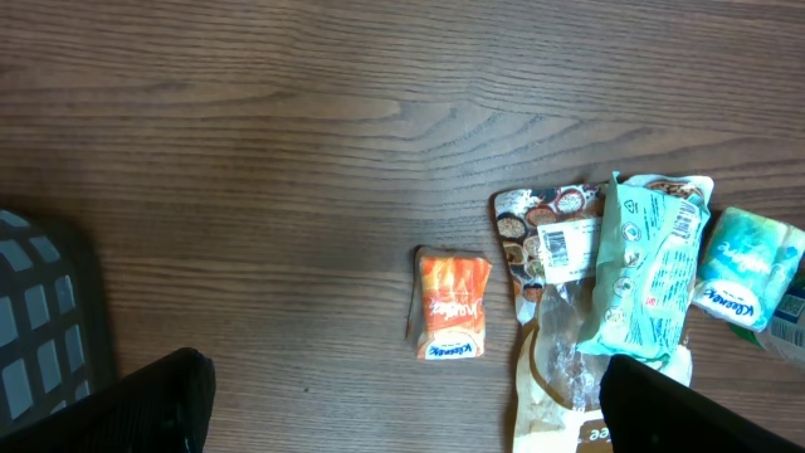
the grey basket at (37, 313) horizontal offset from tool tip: 0.19 m left
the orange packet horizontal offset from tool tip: 0.03 m right
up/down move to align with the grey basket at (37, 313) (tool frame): 0.06 m down
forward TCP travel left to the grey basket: 0.10 m
